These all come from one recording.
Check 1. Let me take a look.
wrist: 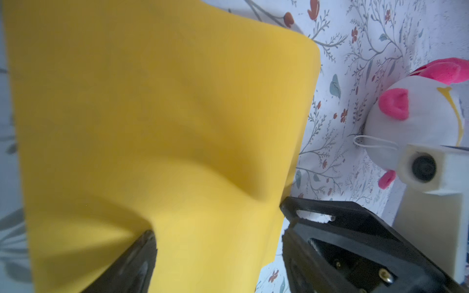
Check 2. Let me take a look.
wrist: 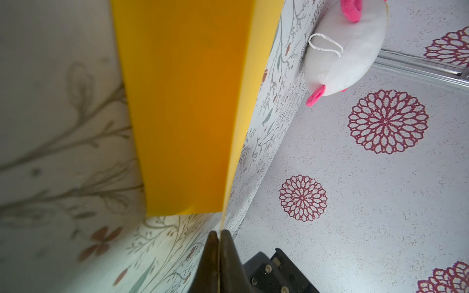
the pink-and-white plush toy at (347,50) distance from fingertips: 0.24 metres
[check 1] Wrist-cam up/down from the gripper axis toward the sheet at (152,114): up
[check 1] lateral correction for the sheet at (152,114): left
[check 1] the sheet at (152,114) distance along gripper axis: 0.02 metres
